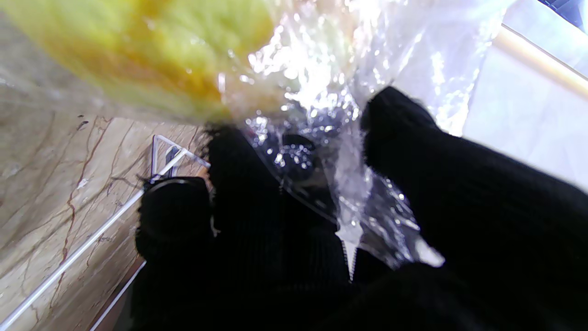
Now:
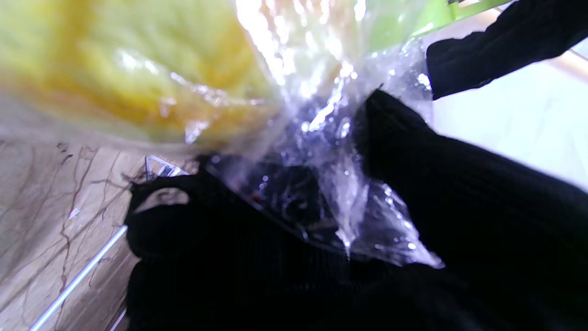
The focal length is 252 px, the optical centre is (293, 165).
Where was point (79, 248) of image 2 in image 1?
[82, 222]
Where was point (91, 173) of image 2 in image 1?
[102, 144]
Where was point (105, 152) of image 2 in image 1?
[117, 125]
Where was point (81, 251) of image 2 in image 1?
[84, 225]
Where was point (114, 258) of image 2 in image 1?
[113, 239]
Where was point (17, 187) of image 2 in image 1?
[34, 146]
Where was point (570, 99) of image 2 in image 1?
[565, 113]
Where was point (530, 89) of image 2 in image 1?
[527, 101]
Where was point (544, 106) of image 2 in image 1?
[539, 118]
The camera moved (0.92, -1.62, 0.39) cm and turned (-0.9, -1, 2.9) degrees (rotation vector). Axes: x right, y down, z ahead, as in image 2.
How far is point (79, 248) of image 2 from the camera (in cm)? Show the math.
Match in image 1: (82, 222)
Lens distortion: small
Without the rotation = (82, 222) rotated by (0.9, 1, -2.9) degrees = (93, 227)
Parallax in y = 227 − 248 = -21 px
Pixels from centre = 227 − 165 = 62 px
Depth = (focal length × move down − pixels from centre × move ahead) ÷ parallax = (252 × (-1.62) − 62 × 0.39) ÷ (-21) = (-408.24 − 24.18) ÷ (-21) = -432.42 ÷ (-21) = 20.6 cm
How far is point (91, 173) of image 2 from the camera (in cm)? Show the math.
Match in image 1: (102, 144)
Lens distortion: small
Without the rotation = (102, 144) rotated by (0.9, 1, -2.9) degrees = (108, 150)
Parallax in y = 150 − 173 = -23 px
Pixels from centre = 150 − 165 = -15 px
Depth = (focal length × move down − pixels from centre × move ahead) ÷ parallax = (252 × (-1.62) − (-15) × 0.39) ÷ (-23) = (-408.24 − (-5.85)) ÷ (-23) = -402.39 ÷ (-23) = 17.5 cm
